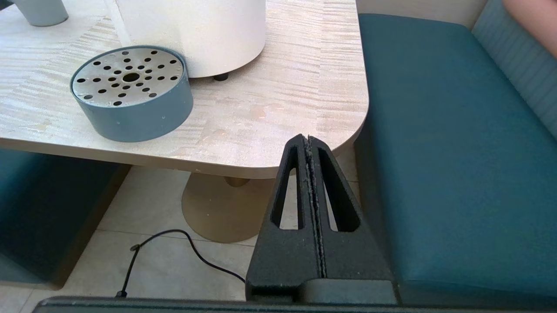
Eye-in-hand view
Q1. Distance of point (242, 53) from the lens, in cm? Leave out the unit.
A1. 37.0

Q2. Along the viewing direction, how far away is point (394, 105), in cm? Leave out the unit.
A2. 82.8

Q3. Let me know the depth of point (92, 139). Measure in cm. Leave out the unit.
A3. 30.5

Q4. Estimate the distance from the camera to point (423, 88). Measure in cm. Leave out the unit.
A4. 88.4

Q5. What's the depth of point (160, 239) in this frame, in cm? Leave out the unit.
A5. 98.7

Q6. Depth estimate for point (288, 35), please. Measure in cm. Leave out the unit.
A6. 47.0

